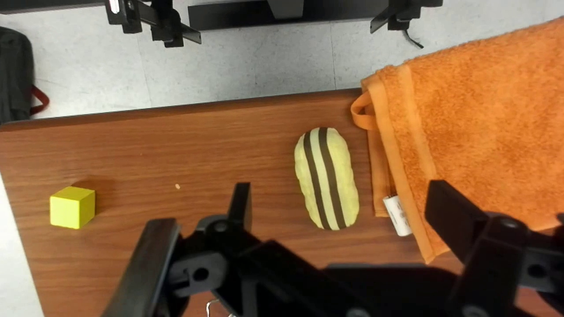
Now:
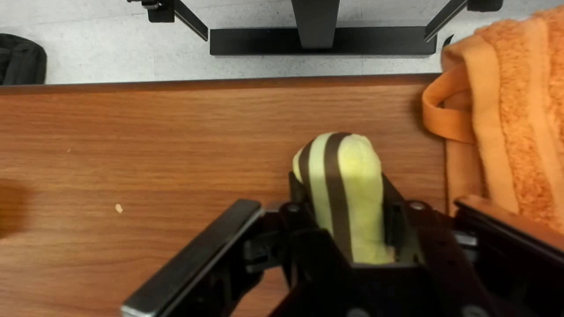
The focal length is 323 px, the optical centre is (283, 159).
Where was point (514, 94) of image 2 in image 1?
[396, 106]
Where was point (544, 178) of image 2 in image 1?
[412, 150]
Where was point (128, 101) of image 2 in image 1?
[175, 121]
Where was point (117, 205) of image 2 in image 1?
[176, 184]
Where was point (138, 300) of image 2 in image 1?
on the gripper
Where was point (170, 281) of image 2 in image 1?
on the gripper
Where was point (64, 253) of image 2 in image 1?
[146, 217]
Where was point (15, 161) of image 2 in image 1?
[105, 164]
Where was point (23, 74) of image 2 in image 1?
[13, 65]
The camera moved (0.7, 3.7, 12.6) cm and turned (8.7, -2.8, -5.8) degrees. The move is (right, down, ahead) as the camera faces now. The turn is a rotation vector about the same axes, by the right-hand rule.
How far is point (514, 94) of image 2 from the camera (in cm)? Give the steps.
Same point in image 1: (396, 106)
Lens distortion: small
With the camera's turn undone = (396, 106) rotated by (-8.7, 2.8, 5.8) degrees = (415, 167)
Shift in x = 415 − 514 = -99 px
Pixels from centre = 415 − 283 = 132 px
Depth = (focal length × move right − pixels from centre × move ahead) / shift = (323 × 0.7 − 132 × 12.6) / (-99) = (226.1 − 1663.2) / (-99) = -1437.1 / (-99) = 14.5 cm
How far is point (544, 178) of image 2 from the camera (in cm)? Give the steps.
Same point in image 1: (412, 150)
Lens distortion: small
With the camera's turn undone = (412, 150) rotated by (-8.7, 2.8, 5.8) degrees = (430, 214)
Shift in x = 430 − 544 = -114 px
Pixels from centre = 430 − 283 = 147 px
Depth = (focal length × move right − pixels from centre × move ahead) / shift = (323 × 0.7 − 147 × 12.6) / (-114) = (226.1 − 1852.2) / (-114) = -1626.1 / (-114) = 14.3 cm
